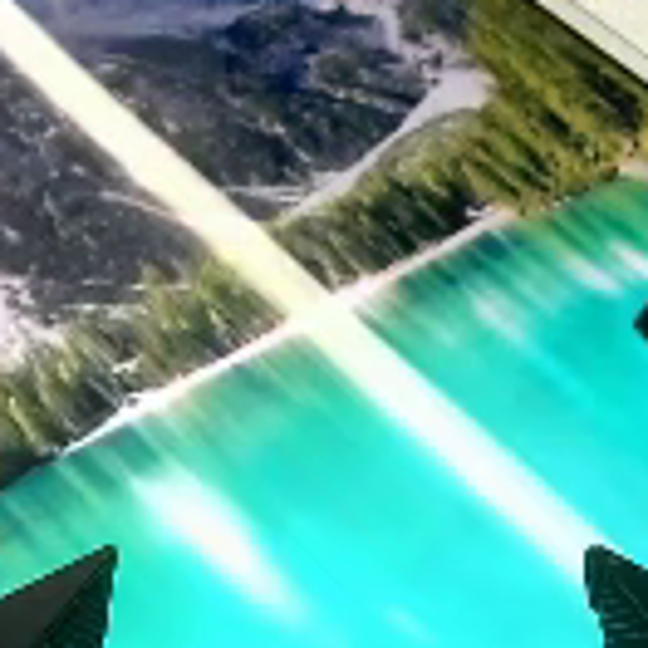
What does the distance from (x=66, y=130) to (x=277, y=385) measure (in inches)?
9.95

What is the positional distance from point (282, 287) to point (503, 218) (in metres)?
0.187

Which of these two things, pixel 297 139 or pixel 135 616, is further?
pixel 297 139

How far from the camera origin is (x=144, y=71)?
87.7 centimetres

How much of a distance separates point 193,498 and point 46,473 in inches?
3.11

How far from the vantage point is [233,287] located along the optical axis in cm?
74.6

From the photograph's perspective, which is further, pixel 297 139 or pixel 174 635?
pixel 297 139

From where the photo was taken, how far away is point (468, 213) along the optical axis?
0.843 meters

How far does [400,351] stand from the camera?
0.738 metres

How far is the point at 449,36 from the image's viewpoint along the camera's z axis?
0.994m

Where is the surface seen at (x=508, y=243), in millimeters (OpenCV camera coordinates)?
(129, -57, 830)

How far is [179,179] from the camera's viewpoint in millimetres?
804

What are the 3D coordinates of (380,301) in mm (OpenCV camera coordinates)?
(36, -14, 765)

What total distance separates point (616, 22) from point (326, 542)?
0.633m

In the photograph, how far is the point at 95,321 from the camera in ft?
2.311

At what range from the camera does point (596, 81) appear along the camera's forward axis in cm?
99.4

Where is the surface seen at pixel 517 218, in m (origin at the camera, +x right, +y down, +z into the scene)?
(0.139, -0.075, 0.851)

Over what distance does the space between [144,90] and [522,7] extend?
374 millimetres

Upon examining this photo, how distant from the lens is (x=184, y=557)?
60.5 centimetres

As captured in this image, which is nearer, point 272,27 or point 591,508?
point 591,508

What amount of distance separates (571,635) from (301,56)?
50.9cm
